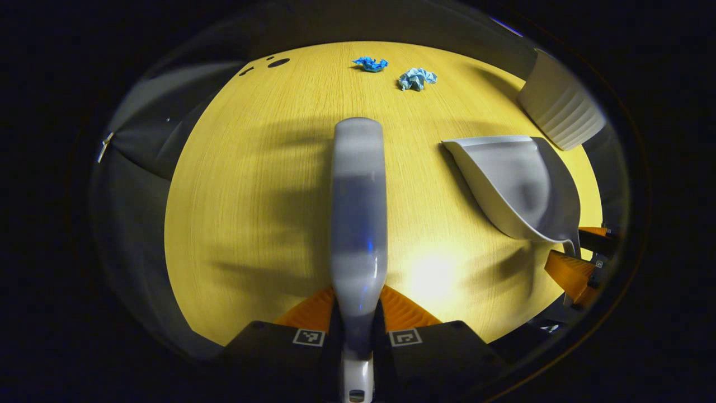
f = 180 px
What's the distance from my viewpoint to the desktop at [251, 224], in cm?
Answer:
14.7 cm
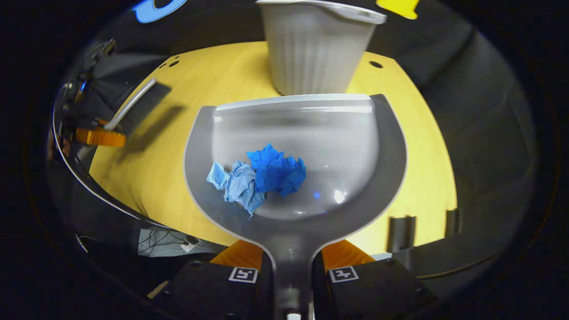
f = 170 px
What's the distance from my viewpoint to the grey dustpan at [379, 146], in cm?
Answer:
14.2 cm
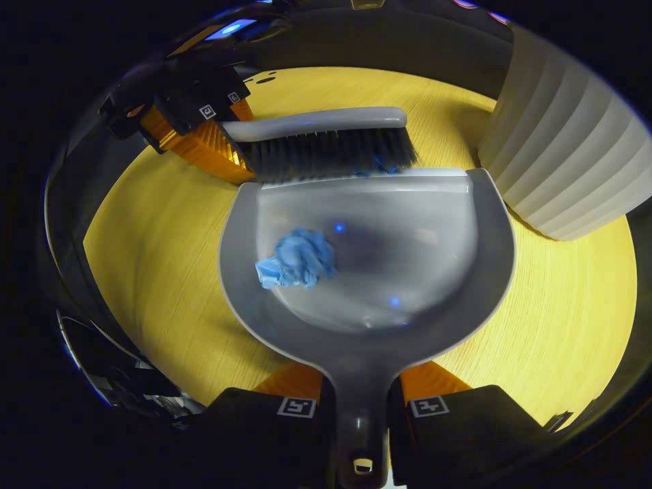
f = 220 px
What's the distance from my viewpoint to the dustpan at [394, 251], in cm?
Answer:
14.6 cm
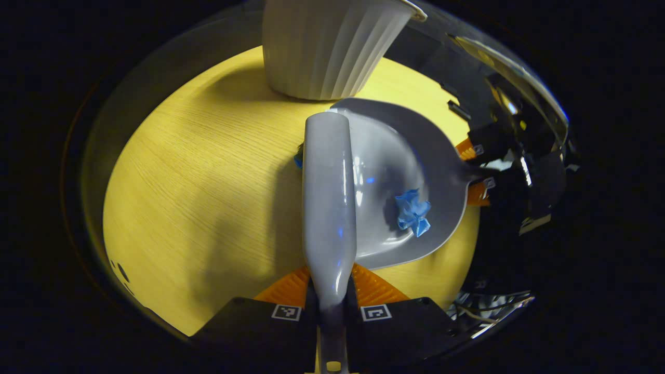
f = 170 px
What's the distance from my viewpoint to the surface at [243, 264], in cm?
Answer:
14.4 cm
